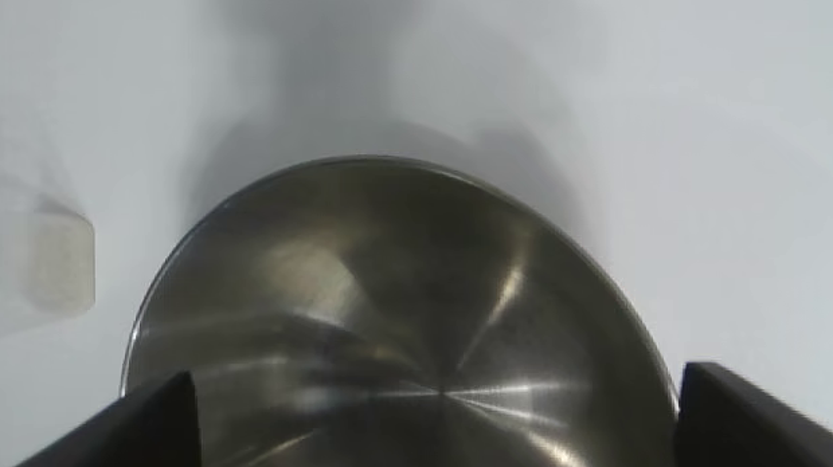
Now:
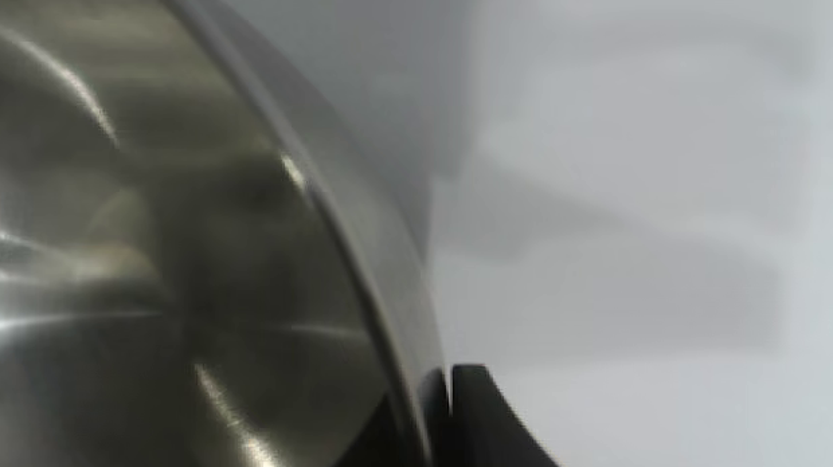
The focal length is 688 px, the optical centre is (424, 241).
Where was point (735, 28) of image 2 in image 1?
[774, 209]
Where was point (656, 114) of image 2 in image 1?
[725, 257]
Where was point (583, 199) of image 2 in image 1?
[676, 307]
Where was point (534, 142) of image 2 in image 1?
[644, 269]
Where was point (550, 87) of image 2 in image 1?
[656, 235]
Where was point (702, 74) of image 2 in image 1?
[754, 235]
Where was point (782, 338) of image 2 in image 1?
[805, 403]
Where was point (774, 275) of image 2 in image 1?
[799, 362]
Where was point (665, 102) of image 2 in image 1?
[731, 250]
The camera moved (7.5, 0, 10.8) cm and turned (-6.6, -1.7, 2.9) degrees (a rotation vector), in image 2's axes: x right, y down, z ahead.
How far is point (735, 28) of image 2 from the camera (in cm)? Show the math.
In image 1: (774, 209)
Lens distortion: small
With the camera's turn undone = (774, 209) rotated by (6.6, 1.7, -2.9) degrees = (801, 109)
Parallax in y = 109 - 28 = 81 px
Pixels from centre = 109 - 241 = -132 px
Depth = (focal length * move down - pixels from centre * move ahead) / parallax = (688 * 0 - (-132) * 10.8) / 81 = (0 - (-1425.6)) / 81 = 1425.6 / 81 = 17.6 cm
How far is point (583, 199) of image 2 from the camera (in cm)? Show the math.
In image 1: (676, 307)
Lens distortion: small
With the camera's turn undone = (676, 307) rotated by (6.6, 1.7, -2.9) degrees = (700, 214)
Parallax in x = 700 - 583 = 117 px
Pixels from centre = 700 - 424 = 276 px
Depth = (focal length * move right - pixels from centre * move ahead) / parallax = (688 * 7.5 - 276 * 10.8) / 117 = (5160 - 2980.8) / 117 = 2179.2 / 117 = 18.6 cm
